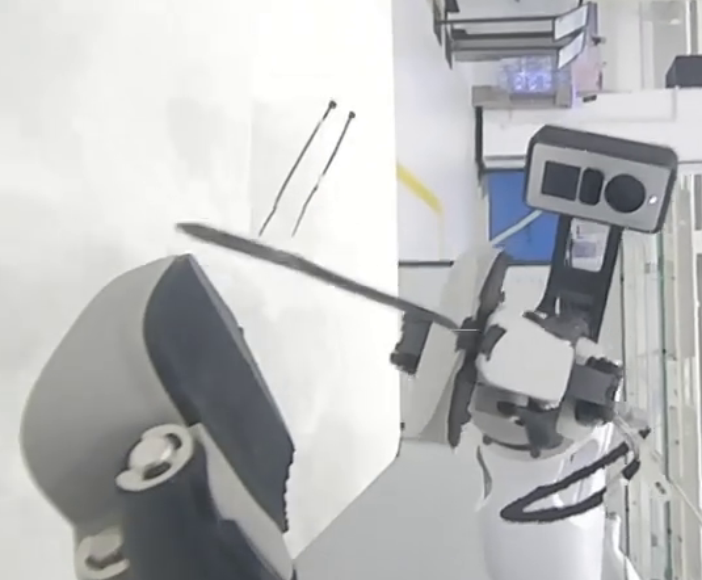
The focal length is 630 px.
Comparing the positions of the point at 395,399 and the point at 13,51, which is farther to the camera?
the point at 395,399

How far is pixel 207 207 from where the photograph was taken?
36.4cm

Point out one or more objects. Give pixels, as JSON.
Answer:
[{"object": "thin black zip tie", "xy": [351, 117]}]

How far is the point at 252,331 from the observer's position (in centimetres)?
40.8

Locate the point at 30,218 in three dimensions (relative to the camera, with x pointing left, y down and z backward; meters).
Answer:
(0.113, -0.027, -0.254)

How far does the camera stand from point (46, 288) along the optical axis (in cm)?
26.2

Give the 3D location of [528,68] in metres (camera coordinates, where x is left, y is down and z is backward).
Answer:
(-1.347, -1.716, -4.327)

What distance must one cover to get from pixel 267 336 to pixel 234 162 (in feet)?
0.384

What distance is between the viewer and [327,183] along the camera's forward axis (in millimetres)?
534

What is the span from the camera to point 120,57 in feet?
0.971

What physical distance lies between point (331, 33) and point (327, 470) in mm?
378

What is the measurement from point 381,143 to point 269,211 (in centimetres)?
28.7

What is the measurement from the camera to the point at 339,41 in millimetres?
553

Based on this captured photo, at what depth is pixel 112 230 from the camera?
0.962ft

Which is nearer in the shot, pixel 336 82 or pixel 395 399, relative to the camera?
pixel 336 82

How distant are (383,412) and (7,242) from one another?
0.492 metres

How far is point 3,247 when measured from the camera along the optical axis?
24.4 cm
